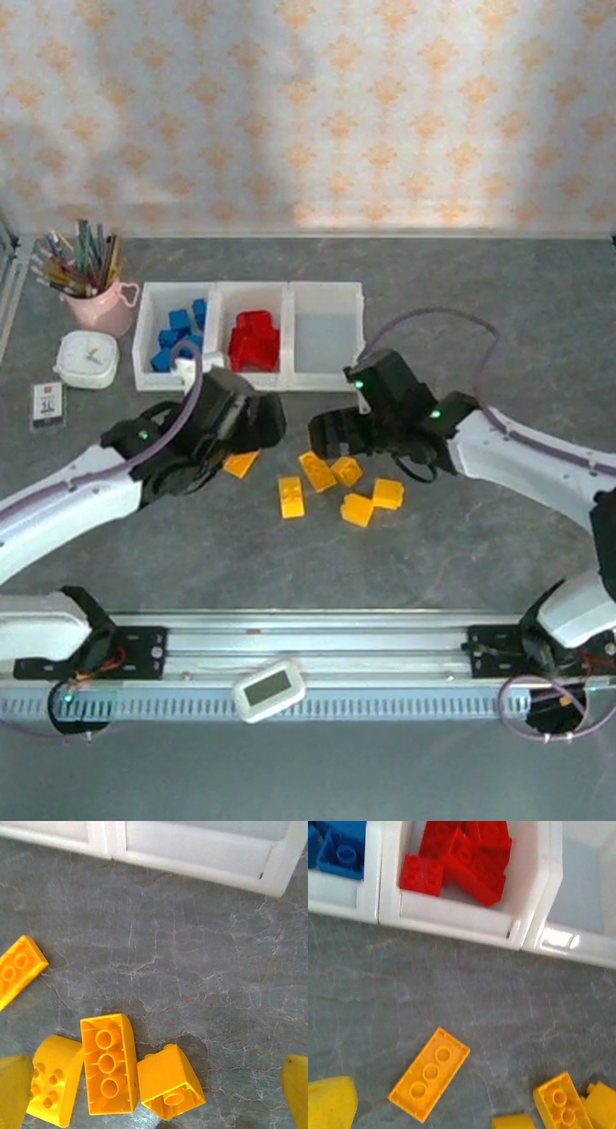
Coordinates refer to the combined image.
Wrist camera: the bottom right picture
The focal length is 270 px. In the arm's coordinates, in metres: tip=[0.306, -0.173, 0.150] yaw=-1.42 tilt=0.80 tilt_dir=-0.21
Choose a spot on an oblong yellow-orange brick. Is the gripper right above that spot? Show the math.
Oblong yellow-orange brick: at (429, 1075)
Going straight down, the gripper lands at: (434, 1077)
Error right in the image ~ -0.003 m
Error up in the image ~ 0.001 m
Image right, in the arm's axes = (cos(yaw), sin(yaw)) = (cos(-1.42), sin(-1.42)) = (0.150, -0.989)
Image up, in the arm's axes = (-sin(yaw), cos(yaw)) = (0.989, 0.150)
Move = error right * image right + error up * image up = -0.003 * (0.150, -0.989) + 0.001 * (0.989, 0.150) = (0.001, 0.003) m
Goal = tip + move = (0.306, -0.173) + (0.001, 0.003) = (0.307, -0.170) m
Length of the move = sqrt(0.001**2 + 0.003**2) = 0.003 m
Lined up (within 0.02 m)? 0.003 < 0.02, so yes
